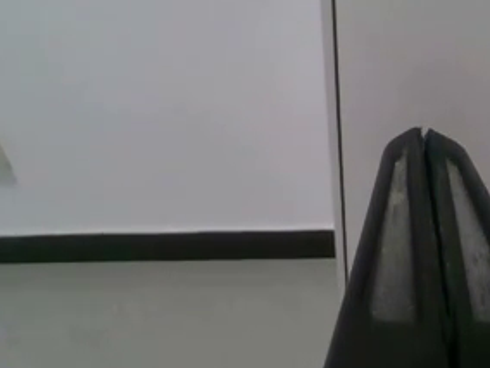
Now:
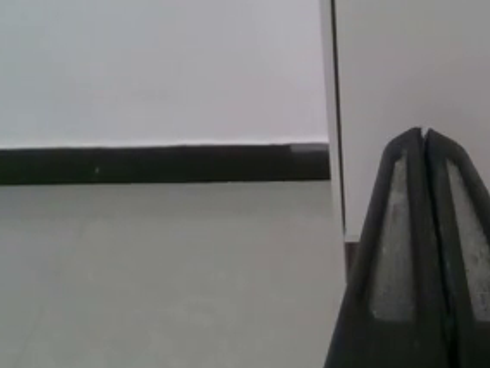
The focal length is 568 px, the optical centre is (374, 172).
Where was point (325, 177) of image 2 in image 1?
[331, 253]
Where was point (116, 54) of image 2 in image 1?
[152, 162]
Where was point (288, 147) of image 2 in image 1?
[297, 233]
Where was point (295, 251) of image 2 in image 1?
[306, 328]
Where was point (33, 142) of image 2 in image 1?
[77, 229]
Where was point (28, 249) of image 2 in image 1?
[75, 325]
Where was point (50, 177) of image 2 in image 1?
[91, 256]
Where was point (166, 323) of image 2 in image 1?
out of view
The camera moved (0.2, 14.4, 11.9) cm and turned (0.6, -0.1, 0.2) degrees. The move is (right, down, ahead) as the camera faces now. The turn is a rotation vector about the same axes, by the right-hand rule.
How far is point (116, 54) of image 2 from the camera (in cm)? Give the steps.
Same point in image 1: (152, 162)
Lens distortion: small
Corrected for the turn = (152, 162) rotated by (-0.6, 0.1, -0.2) degrees = (153, 169)
Parallax in y = 169 - 54 = 115 px
Pixels from centre = 169 - 172 = -3 px
Depth = (focal length * move down - pixels from centre * move ahead) / parallax = (568 * 14.4 - (-3) * 11.9) / 115 = (8179.2 - (-35.7)) / 115 = 8214.9 / 115 = 71.4 cm
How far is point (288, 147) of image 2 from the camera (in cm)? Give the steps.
Same point in image 1: (297, 233)
Lens distortion: small
Corrected for the turn = (297, 233) rotated by (-0.6, 0.1, -0.2) degrees = (298, 239)
Parallax in y = 239 - 147 = 92 px
Pixels from centre = 239 - 172 = 67 px
Depth = (focal length * move down - pixels from centre * move ahead) / parallax = (568 * 14.4 - 67 * 11.9) / 92 = (8179.2 - 797.3) / 92 = 7381.9 / 92 = 80.2 cm
